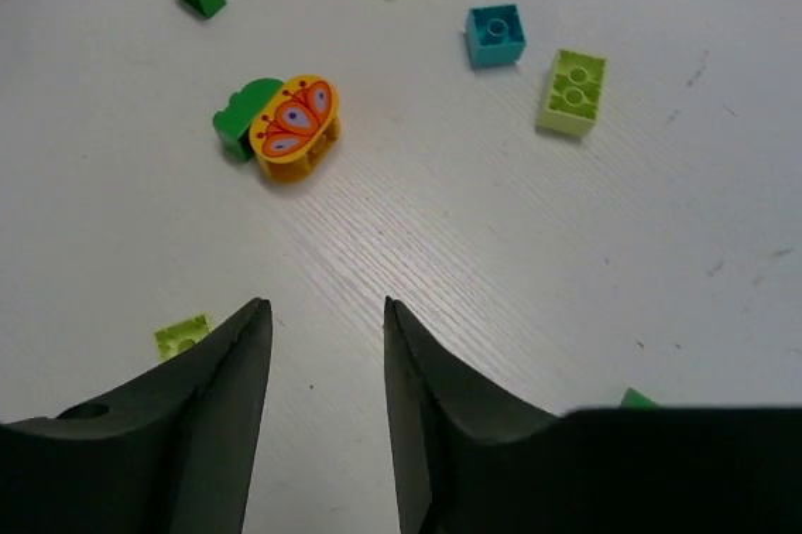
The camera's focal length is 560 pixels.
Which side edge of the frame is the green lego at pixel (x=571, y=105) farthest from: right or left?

left

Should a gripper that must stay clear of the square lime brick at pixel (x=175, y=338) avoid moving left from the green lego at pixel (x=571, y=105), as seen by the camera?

yes

